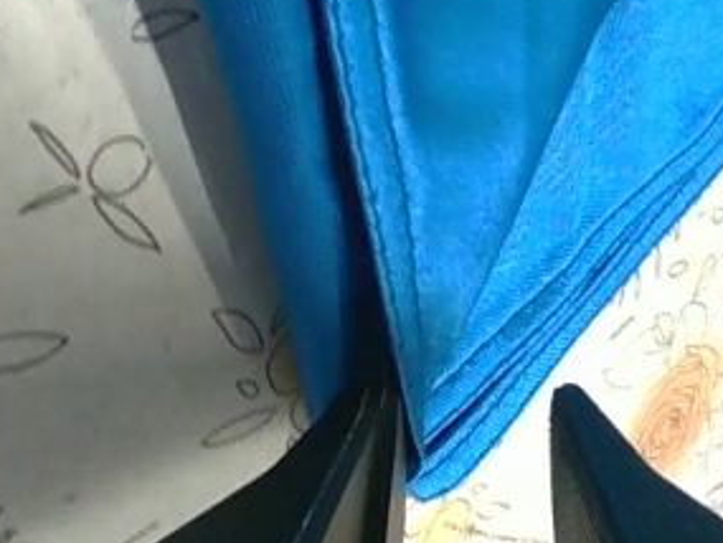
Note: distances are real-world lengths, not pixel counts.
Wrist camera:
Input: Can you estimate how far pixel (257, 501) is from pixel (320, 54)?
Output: 48 millimetres
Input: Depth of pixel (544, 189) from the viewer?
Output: 164 millimetres
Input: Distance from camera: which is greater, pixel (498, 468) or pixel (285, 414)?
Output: pixel (498, 468)
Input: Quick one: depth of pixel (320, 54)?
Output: 119 millimetres
